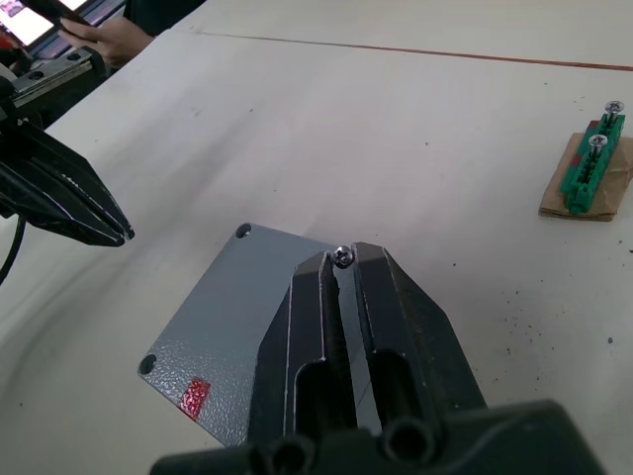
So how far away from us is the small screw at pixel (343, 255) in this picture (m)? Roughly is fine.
0.11m
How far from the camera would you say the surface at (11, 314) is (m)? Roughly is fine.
0.26m
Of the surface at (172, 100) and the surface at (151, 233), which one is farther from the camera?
The surface at (172, 100)
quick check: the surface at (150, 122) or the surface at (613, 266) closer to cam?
The surface at (613, 266)
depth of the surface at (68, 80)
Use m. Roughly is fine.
0.21m
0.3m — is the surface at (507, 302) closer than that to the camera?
Yes
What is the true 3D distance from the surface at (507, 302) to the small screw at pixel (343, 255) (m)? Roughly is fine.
0.09m
